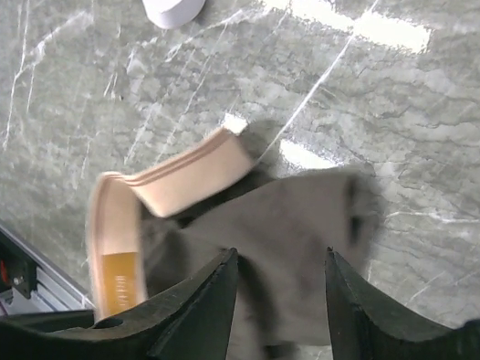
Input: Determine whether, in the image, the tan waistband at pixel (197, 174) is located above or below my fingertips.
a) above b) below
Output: a)
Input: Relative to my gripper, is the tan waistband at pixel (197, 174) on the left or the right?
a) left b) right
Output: a)
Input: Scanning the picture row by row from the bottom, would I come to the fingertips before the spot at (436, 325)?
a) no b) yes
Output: a)
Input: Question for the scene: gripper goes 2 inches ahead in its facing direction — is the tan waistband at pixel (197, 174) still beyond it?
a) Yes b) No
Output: a)
